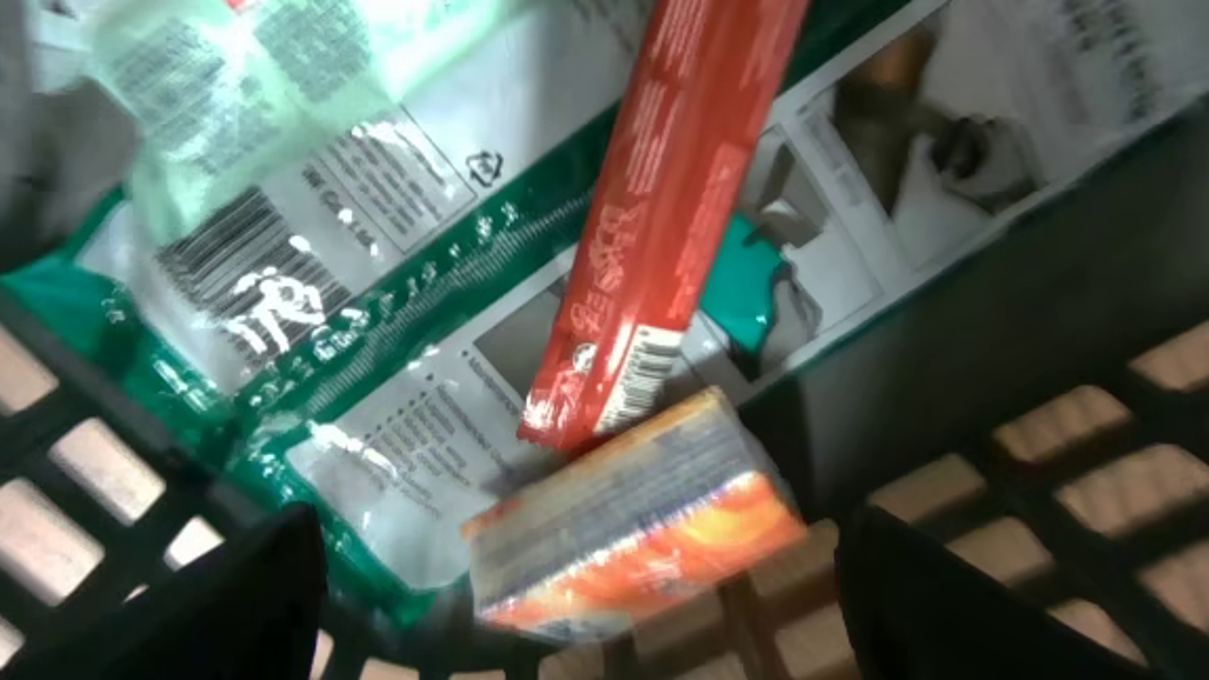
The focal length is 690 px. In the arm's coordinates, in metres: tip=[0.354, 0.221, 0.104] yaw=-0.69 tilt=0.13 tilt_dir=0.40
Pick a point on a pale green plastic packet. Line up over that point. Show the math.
Pale green plastic packet: at (272, 26)
Going straight down, the gripper lands at: (554, 347)
Offset right in the image ≈ -0.054 m
Offset up in the image ≈ 0.069 m
Image right, in the arm's axes = (cos(yaw), sin(yaw)) = (cos(-0.69), sin(-0.69)) = (0.771, -0.637)
Image up, in the arm's axes = (-sin(yaw), cos(yaw)) = (0.637, 0.771)
Move = offset right × image right + offset up × image up = -0.054 × (0.771, -0.637) + 0.069 × (0.637, 0.771) = (0.002, 0.088) m
Goal = tip + move = (0.354, 0.221) + (0.002, 0.088) = (0.356, 0.309) m
Distance to move = √(0.002² + 0.088²) = 0.088 m
Lined up before moving (within 0.02 m)? 0.088 ≥ 0.02, so no
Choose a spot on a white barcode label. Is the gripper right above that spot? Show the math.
White barcode label: at (651, 352)
Going straight down, the gripper lands at: (554, 347)
Offset right in the image ≈ 0.022 m
Offset up in the image ≈ 0.000 m
Image right, in the arm's axes = (cos(yaw), sin(yaw)) = (cos(-0.69), sin(-0.69)) = (0.771, -0.637)
Image up, in the arm's axes = (-sin(yaw), cos(yaw)) = (0.637, 0.771)
Move = offset right × image right + offset up × image up = 0.022 × (0.771, -0.637) + 0.000 × (0.637, 0.771) = (0.017, -0.014) m
Goal = tip + move = (0.354, 0.221) + (0.017, -0.014) = (0.371, 0.207) m
Distance to move = √(0.017² + (-0.014)²) = 0.022 m
Lined up (within 0.02 m)? 0.022 ≥ 0.02, so no
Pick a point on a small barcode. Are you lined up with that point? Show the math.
Small barcode: at (245, 270)
Going straight down, the gripper lands at: (554, 347)
Offset right in the image ≈ -0.072 m
Offset up in the image ≈ 0.016 m
Image right, in the arm's axes = (cos(yaw), sin(yaw)) = (cos(-0.69), sin(-0.69)) = (0.771, -0.637)
Image up, in the arm's axes = (-sin(yaw), cos(yaw)) = (0.637, 0.771)
Move = offset right × image right + offset up × image up = -0.072 × (0.771, -0.637) + 0.016 × (0.637, 0.771) = (-0.045, 0.058) m
Goal = tip + move = (0.354, 0.221) + (-0.045, 0.058) = (0.309, 0.279) m
Distance to move = √((-0.045)² + 0.058²) = 0.073 m
Lined up (within 0.02 m)? 0.073 ≥ 0.02, so no
